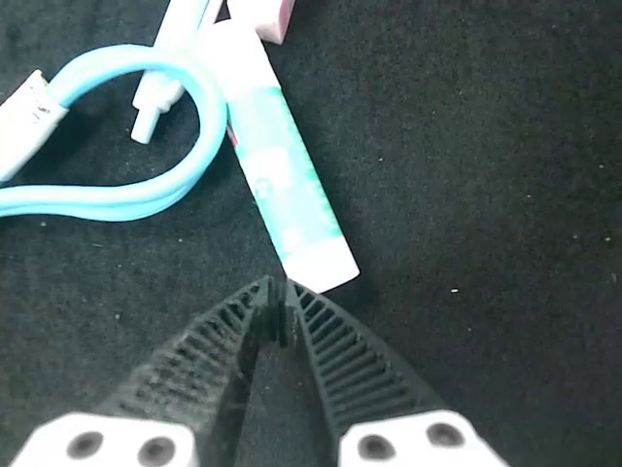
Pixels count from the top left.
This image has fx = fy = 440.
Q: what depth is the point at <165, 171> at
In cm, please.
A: About 15.1 cm.
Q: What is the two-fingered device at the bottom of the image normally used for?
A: It is normally used for grasping and holding objects.
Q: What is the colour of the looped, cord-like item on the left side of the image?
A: The looped item is light blue.
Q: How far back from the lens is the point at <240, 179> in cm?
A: About 15.1 cm.
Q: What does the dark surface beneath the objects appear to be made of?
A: The surface appears to be made of a felt-like fabric.
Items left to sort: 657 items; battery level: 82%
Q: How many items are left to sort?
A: There are 657 items left to sort.
